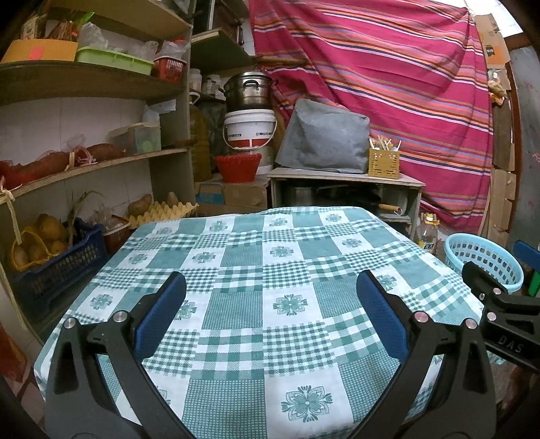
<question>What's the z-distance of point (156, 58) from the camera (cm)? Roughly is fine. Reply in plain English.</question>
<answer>In this image, the depth of point (156, 58) is roughly 57 cm.</answer>
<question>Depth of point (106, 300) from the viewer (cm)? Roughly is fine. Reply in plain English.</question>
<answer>The z-distance from the camera to point (106, 300) is 26 cm.</answer>
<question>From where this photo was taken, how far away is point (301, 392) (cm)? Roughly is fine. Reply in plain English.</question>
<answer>In this image, the depth of point (301, 392) is roughly 15 cm.</answer>
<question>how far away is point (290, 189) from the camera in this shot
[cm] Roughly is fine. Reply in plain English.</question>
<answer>In camera coordinates, point (290, 189) has a depth of 107 cm.</answer>
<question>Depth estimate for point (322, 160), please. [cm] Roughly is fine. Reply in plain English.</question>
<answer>Point (322, 160) has a depth from the camera of 100 cm.</answer>
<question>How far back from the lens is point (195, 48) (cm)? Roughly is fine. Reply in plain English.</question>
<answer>The distance from the camera to point (195, 48) is 77 cm.</answer>
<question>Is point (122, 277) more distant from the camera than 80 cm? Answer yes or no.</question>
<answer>No</answer>
